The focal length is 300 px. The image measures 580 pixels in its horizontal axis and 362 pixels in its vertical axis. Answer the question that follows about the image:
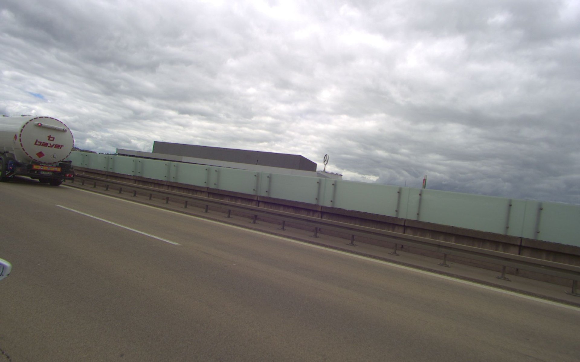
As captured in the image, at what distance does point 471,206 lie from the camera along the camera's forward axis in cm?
877

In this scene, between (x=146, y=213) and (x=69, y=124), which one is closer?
(x=146, y=213)

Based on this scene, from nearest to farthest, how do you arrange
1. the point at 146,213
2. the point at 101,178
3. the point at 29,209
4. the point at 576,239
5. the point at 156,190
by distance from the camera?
the point at 576,239 → the point at 29,209 → the point at 146,213 → the point at 156,190 → the point at 101,178

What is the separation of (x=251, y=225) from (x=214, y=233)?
2.37m

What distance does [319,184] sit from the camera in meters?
11.4

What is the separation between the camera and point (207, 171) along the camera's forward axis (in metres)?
14.4

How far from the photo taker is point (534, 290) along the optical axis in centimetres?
671

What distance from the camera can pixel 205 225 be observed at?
9999 mm

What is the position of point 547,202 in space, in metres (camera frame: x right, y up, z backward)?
(6.75, -0.34, -7.84)

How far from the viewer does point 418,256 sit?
905cm

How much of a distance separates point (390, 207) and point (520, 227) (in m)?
3.49

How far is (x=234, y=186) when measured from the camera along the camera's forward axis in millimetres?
13563

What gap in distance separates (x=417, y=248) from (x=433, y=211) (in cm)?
155

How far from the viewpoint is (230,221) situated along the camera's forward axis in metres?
11.3

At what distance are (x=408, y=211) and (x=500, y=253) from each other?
2.87 meters

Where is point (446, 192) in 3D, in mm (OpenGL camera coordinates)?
(4748, -105, -9099)

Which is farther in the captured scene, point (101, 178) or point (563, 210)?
point (101, 178)

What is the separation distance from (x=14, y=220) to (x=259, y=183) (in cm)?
787

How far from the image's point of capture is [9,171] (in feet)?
45.2

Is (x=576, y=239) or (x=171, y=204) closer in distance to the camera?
(x=576, y=239)

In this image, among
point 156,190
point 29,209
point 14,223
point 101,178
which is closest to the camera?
point 14,223

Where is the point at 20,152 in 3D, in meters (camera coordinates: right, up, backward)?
(-12.83, 1.67, -14.13)

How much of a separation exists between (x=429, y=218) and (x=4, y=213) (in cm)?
1154
